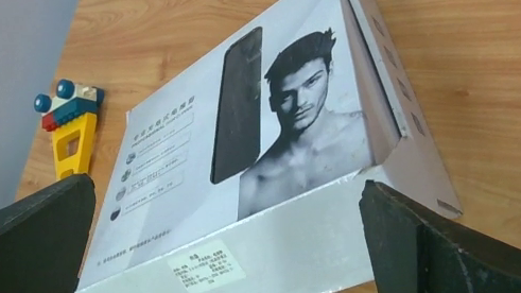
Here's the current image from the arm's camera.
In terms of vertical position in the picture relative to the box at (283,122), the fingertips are further down.
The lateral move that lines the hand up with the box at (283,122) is 3.1 centimeters right.
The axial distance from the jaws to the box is 10.6 centimeters.
